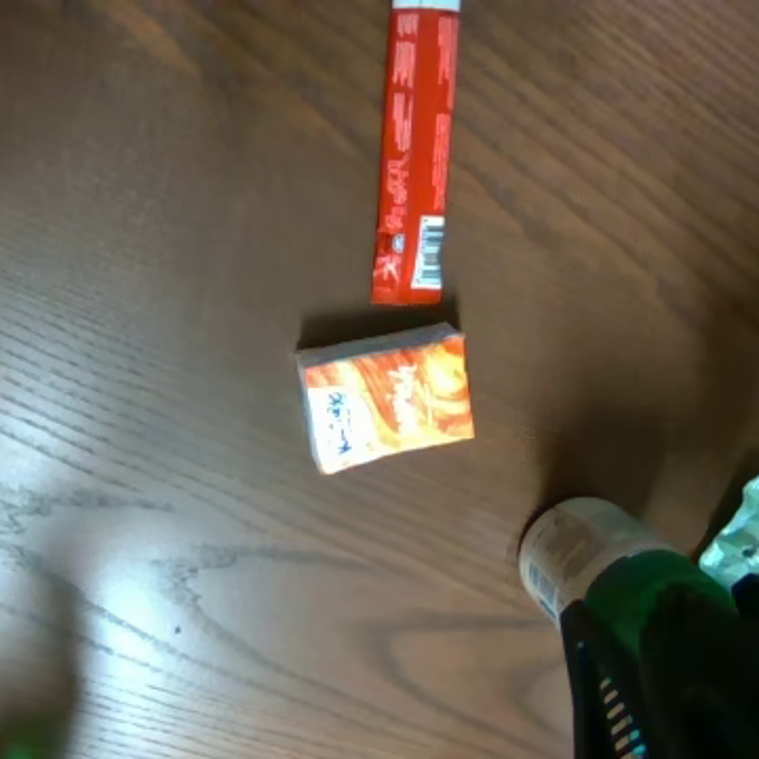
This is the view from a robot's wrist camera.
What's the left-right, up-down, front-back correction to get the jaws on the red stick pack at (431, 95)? Right 53 millimeters; up 53 millimeters; forward 243 millimeters
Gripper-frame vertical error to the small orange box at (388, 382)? Down 59 millimeters
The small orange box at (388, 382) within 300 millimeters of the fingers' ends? Yes
